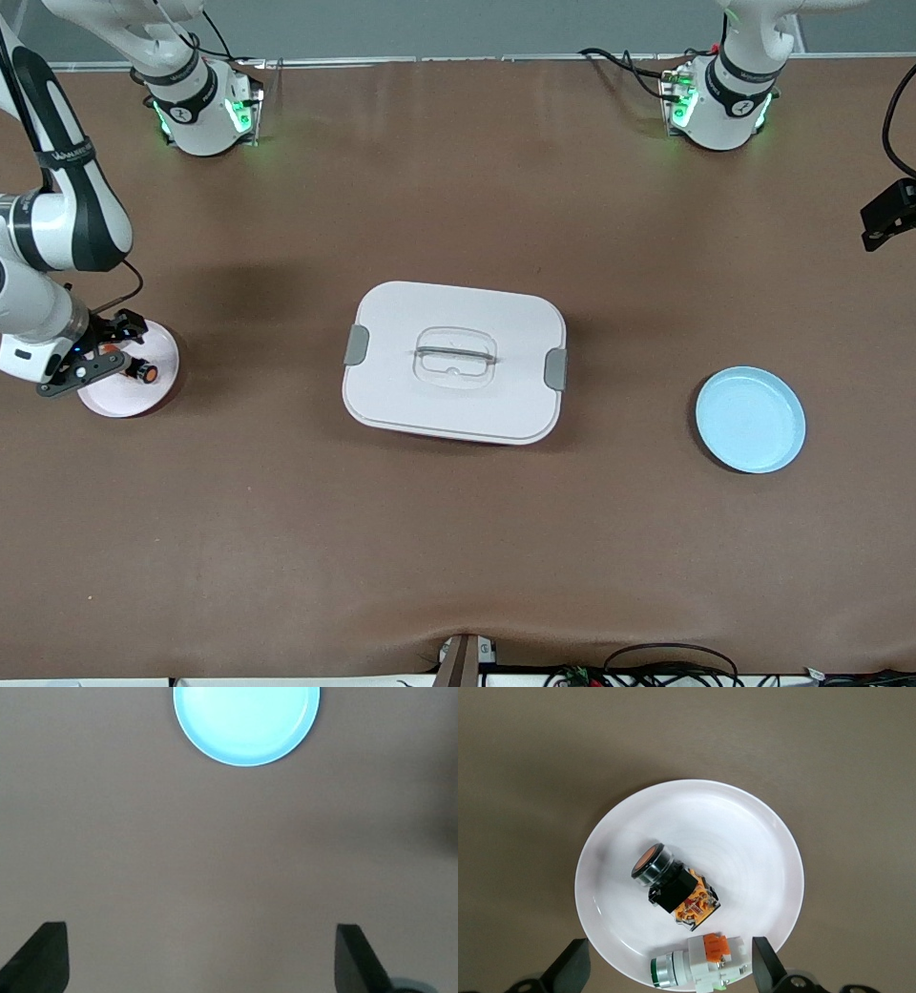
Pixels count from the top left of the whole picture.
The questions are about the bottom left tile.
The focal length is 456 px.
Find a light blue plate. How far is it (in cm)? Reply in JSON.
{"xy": [247, 693], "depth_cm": 59.1}
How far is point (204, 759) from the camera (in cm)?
61.5
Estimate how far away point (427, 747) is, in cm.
59.1
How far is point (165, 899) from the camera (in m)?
0.653
